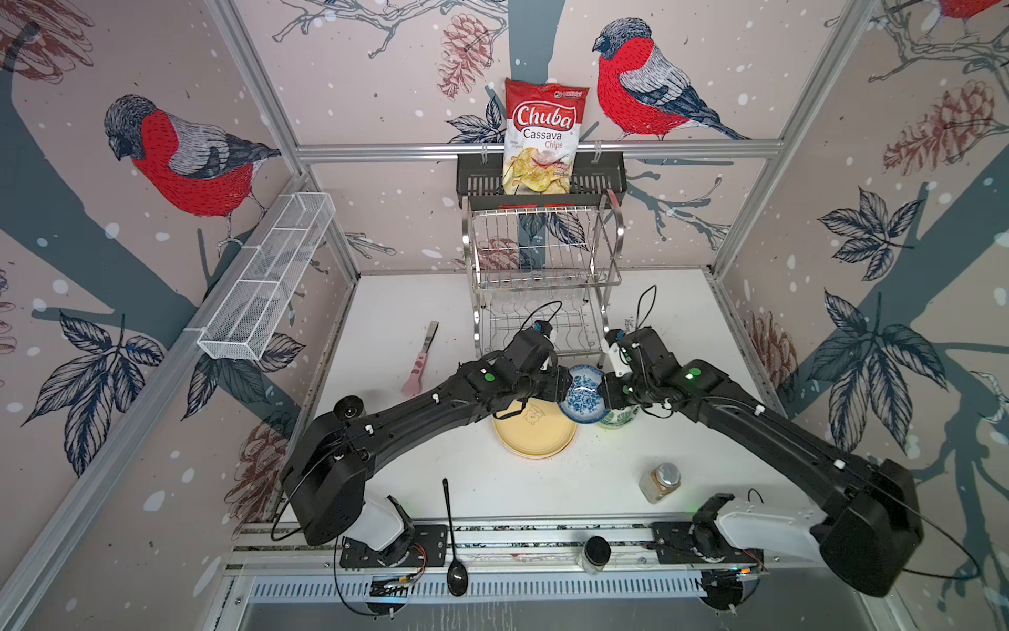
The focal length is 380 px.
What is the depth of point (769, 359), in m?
1.03
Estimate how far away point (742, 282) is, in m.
1.15
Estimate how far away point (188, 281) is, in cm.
69.7
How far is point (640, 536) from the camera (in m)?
0.78
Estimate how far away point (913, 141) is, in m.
0.64
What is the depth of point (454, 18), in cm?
77.4
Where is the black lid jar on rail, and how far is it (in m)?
(595, 555), 0.647 m
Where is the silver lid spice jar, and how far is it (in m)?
(660, 482), 0.727 m
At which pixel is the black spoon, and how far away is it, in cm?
(457, 577), 70.8 cm
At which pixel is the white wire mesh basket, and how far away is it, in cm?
(242, 325), 71.3 cm
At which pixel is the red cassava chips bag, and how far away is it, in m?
(542, 120), 0.843 m
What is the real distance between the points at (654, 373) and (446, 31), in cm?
78.7
